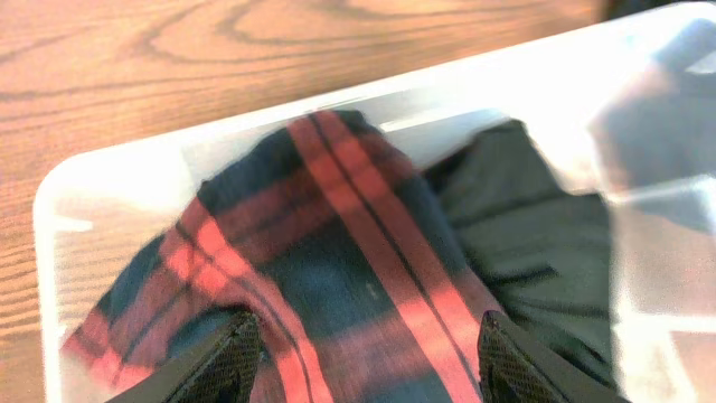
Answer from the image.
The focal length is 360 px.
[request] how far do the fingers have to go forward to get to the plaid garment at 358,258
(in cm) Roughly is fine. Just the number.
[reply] 8
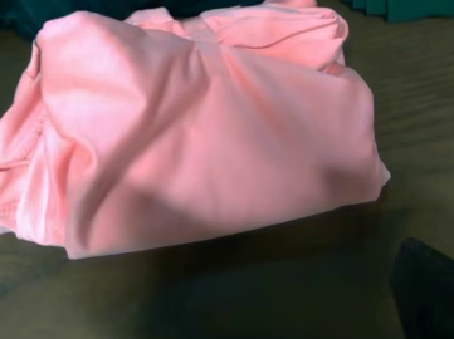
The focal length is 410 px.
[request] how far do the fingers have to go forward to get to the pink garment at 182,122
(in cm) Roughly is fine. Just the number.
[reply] 6
